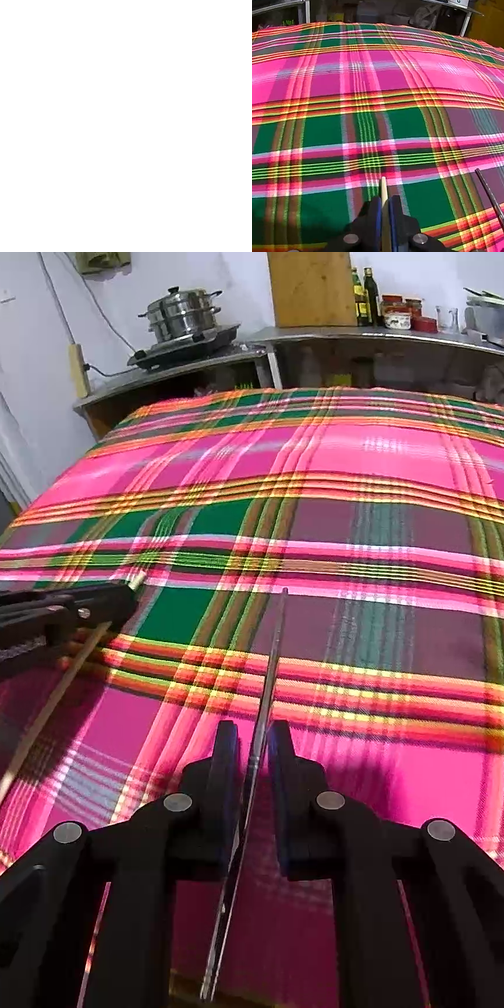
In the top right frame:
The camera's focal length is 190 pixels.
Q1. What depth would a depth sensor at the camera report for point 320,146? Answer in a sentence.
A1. In camera coordinates, point 320,146 has a depth of 15.0 cm.

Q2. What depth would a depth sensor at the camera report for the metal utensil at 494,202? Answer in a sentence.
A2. In camera coordinates, the metal utensil at 494,202 has a depth of 12.9 cm.

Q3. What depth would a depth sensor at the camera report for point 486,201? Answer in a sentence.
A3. In camera coordinates, point 486,201 has a depth of 13.1 cm.

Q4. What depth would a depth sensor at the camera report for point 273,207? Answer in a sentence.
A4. In camera coordinates, point 273,207 has a depth of 11.1 cm.

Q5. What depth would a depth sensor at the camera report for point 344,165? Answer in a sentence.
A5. In camera coordinates, point 344,165 has a depth of 14.2 cm.

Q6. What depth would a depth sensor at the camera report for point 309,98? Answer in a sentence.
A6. In camera coordinates, point 309,98 has a depth of 19.0 cm.

